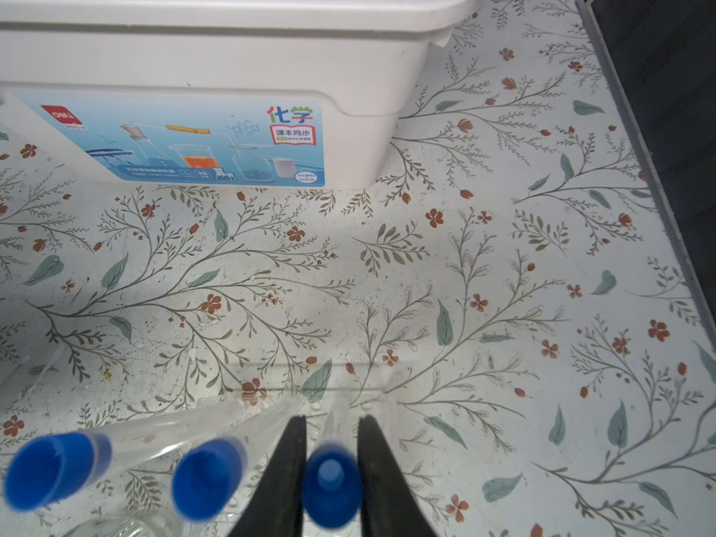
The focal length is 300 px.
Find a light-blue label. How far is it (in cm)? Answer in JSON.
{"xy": [162, 138], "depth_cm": 20.8}
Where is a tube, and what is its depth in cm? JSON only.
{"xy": [332, 478], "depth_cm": 7.0}
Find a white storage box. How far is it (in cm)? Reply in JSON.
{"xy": [237, 92], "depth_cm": 16.7}
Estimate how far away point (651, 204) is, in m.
0.279
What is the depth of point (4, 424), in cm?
22.6
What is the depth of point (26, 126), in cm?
20.3
